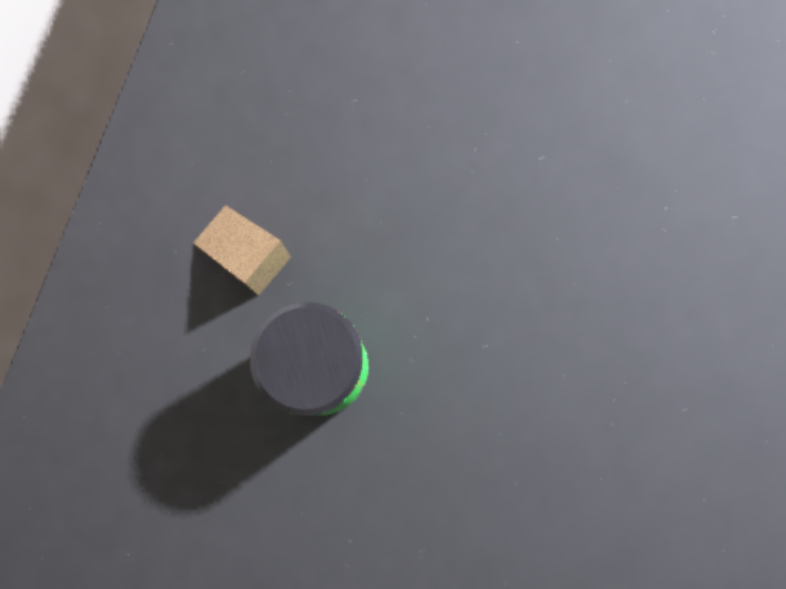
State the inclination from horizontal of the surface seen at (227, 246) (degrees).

40°.

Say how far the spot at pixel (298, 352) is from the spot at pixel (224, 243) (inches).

5.7 inches.

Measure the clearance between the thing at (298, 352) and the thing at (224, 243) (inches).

1.6 inches.

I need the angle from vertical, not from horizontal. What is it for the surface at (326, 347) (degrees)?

90°.

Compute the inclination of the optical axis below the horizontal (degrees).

81°.

